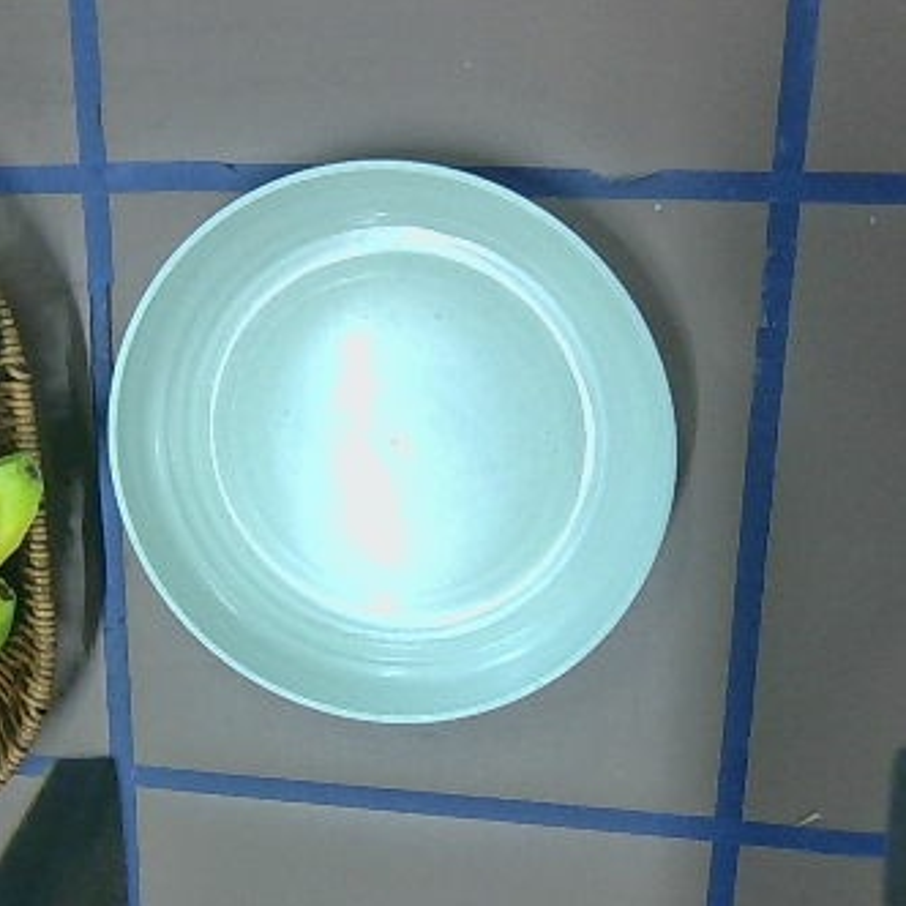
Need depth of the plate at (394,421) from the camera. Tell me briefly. 452 mm, roughly.
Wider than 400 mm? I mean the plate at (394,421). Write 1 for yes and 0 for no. 0
